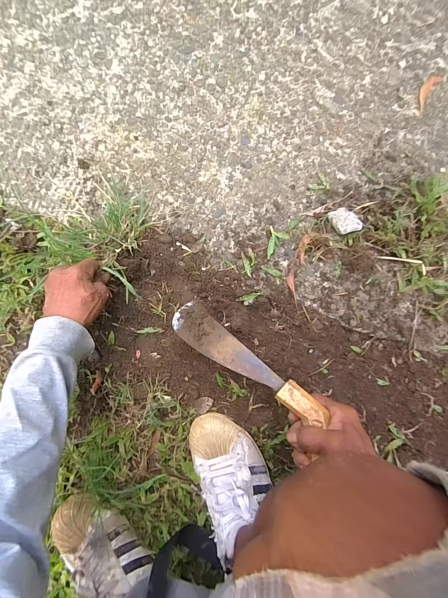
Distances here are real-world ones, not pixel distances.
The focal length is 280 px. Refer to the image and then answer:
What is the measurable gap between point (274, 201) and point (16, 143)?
0.49 m

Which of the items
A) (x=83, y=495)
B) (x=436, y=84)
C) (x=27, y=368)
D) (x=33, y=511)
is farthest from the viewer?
(x=436, y=84)

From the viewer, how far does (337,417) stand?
0.32 metres

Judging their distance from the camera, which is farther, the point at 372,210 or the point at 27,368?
the point at 372,210

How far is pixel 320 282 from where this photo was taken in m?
0.47

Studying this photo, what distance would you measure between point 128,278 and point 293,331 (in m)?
0.29

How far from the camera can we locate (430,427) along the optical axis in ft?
1.47

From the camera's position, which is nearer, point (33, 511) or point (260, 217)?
point (33, 511)

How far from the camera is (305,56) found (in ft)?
1.64

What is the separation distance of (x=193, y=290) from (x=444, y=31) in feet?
2.11

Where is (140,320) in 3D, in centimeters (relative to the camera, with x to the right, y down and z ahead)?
(-14.4, 3.8, 47.6)

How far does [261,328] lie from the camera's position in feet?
1.55

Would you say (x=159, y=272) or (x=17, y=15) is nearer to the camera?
(x=159, y=272)

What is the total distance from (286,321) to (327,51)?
0.49 metres

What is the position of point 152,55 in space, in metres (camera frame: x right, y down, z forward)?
(-0.133, -0.451, 0.510)

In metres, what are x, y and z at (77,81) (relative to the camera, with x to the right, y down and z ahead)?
(-0.273, -0.405, 0.512)

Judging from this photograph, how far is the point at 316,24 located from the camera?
50.3 cm

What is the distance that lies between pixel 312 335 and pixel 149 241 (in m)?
0.32

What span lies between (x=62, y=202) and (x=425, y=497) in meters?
0.59

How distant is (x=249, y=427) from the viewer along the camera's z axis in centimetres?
43.8

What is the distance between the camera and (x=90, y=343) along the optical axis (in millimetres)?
378

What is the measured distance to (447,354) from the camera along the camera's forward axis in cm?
46.2

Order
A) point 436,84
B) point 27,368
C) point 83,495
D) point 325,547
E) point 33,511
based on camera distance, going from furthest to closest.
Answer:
point 436,84 > point 83,495 > point 27,368 > point 33,511 > point 325,547
